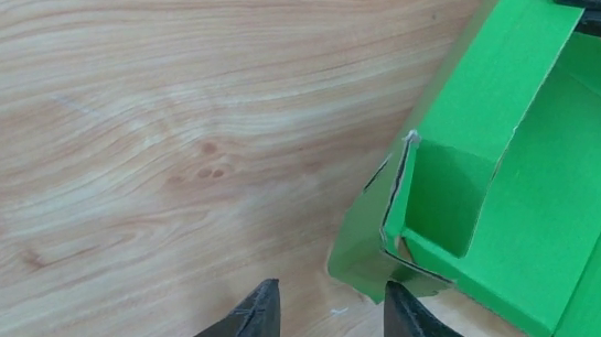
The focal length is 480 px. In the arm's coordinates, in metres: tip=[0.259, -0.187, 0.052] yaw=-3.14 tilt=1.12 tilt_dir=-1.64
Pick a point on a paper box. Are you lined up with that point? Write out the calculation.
Paper box: pixel (513, 206)
Spot straight below the gripper: (315, 303)
Error right in the picture ≈ 0.084 m
Error up in the picture ≈ 0.043 m
Picture right, in the arm's axes = (cos(yaw), sin(yaw)) = (cos(-3.14), sin(-3.14)) = (-1.000, -0.002)
Picture up, in the arm's axes = (-sin(yaw), cos(yaw)) = (0.002, -1.000)
Move = error right × picture right + error up × picture up = 0.084 × (-1.000, -0.002) + 0.043 × (0.002, -1.000) = (-0.084, -0.043) m
New position = tip + move = (0.259, -0.187) + (-0.084, -0.043) = (0.175, -0.230) m
Length of the move = √((-0.084)² + (-0.043)²) = 0.094 m
Lined up (within 0.02 m)? 0.094 ≥ 0.02, so no
